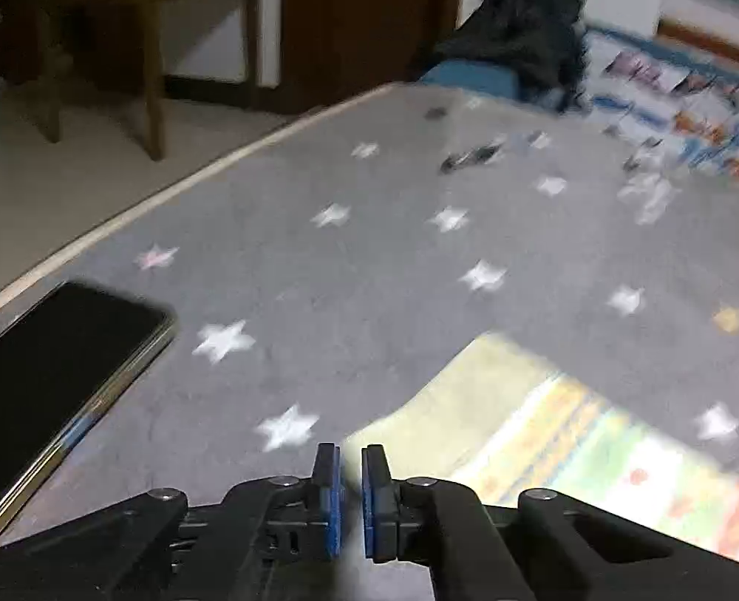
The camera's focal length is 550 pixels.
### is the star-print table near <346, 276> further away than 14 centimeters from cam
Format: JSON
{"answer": true}

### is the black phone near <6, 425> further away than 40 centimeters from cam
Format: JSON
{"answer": false}

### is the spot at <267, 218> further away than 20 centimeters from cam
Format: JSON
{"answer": true}

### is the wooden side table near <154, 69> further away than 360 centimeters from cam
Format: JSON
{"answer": false}

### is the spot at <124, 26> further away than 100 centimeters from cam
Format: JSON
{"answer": true}

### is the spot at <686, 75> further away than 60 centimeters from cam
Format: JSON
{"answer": true}

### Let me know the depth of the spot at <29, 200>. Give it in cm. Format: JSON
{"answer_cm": 183.7}

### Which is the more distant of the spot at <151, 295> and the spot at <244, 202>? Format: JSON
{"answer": "spot at <244, 202>"}

